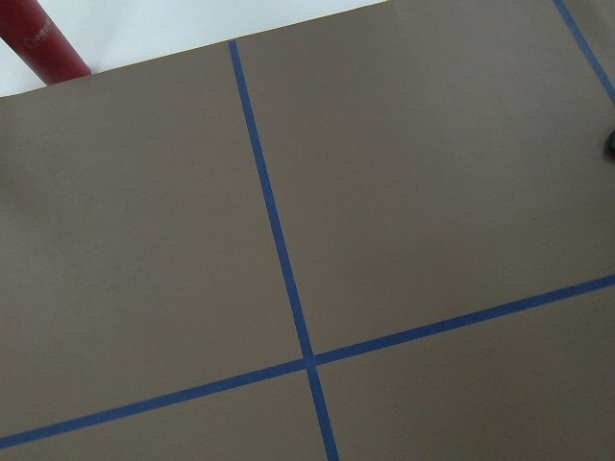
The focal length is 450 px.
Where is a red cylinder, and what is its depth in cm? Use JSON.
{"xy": [42, 38], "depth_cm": 49.7}
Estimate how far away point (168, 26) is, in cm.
57.3
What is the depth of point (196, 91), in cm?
52.7
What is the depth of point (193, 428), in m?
0.410
